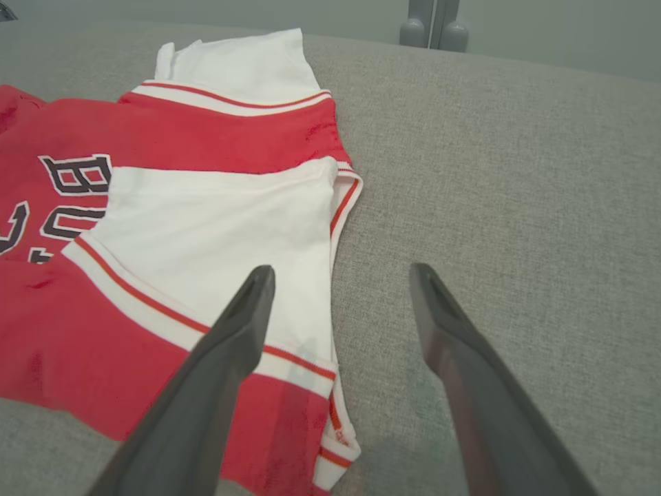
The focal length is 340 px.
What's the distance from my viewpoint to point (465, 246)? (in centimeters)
The camera is 19 centimeters from point (465, 246).
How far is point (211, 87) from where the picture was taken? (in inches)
Close to 10 inches.
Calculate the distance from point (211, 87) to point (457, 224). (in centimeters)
~20 centimeters
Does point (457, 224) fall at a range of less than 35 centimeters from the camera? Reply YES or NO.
YES.
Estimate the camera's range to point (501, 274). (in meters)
0.18 meters.
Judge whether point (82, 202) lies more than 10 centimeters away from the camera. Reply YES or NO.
YES.
